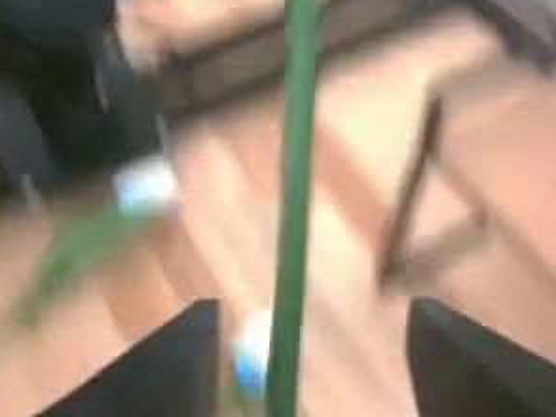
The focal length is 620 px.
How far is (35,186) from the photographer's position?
0.451 meters

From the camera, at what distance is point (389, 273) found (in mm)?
407

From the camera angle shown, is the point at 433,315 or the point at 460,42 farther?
the point at 460,42

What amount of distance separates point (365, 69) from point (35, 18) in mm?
289

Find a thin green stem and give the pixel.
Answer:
(295, 213)

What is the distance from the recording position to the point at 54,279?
42.2cm

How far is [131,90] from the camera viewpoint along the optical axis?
498mm

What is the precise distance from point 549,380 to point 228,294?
0.354 meters

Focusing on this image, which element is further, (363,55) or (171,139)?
(363,55)

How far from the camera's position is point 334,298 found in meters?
0.419

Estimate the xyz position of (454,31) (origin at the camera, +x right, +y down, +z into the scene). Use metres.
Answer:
(0.160, -0.162, 0.570)

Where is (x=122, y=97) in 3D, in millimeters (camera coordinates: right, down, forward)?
(-123, -87, 484)

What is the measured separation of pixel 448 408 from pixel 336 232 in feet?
1.184

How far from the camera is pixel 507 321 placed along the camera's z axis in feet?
1.339

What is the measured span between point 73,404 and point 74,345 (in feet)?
1.177

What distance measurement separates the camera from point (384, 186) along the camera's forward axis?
1.548 feet

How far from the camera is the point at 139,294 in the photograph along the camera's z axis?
0.421 metres
